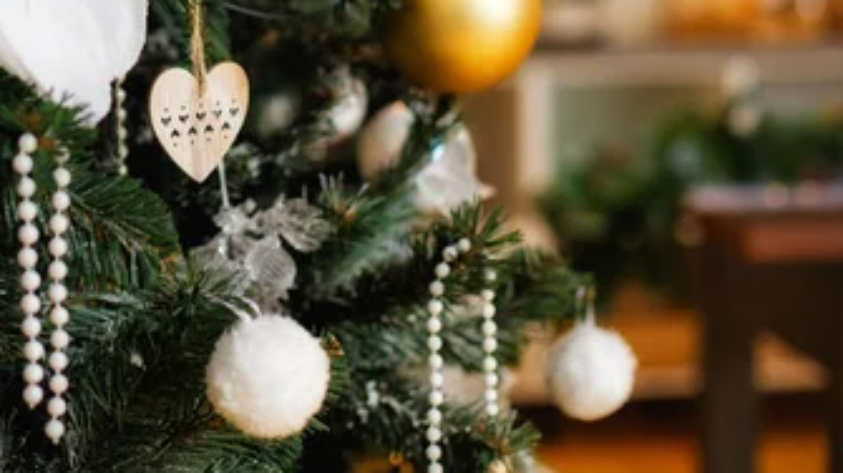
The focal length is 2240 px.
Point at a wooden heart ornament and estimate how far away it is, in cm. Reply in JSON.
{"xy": [200, 116], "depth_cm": 119.3}
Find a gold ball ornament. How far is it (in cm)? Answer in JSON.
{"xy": [461, 11], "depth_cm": 131.3}
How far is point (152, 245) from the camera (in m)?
1.115
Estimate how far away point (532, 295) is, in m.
1.320
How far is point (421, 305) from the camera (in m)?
1.267
